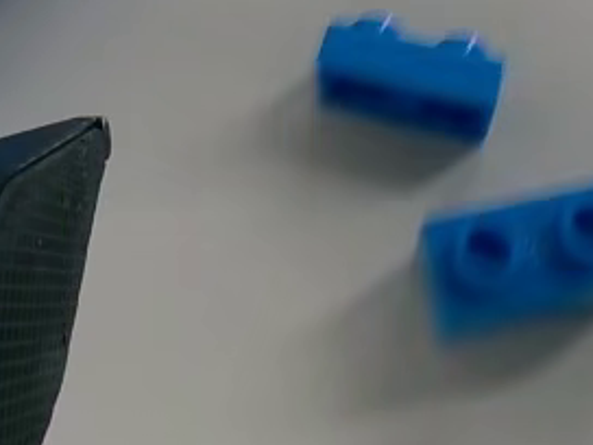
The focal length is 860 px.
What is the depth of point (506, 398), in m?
0.13
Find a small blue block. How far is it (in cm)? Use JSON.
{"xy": [554, 254], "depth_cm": 13.1}
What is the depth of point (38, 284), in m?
0.08
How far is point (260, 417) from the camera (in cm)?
13.1
